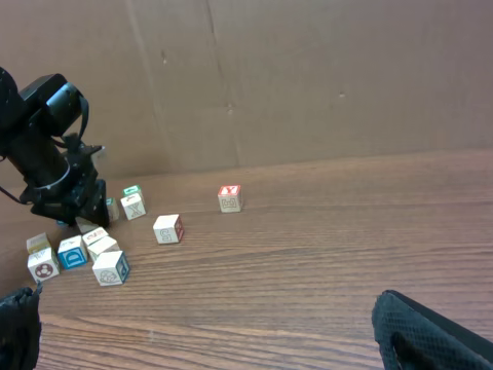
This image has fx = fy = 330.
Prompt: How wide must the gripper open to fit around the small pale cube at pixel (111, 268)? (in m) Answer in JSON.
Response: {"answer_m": 0.041}

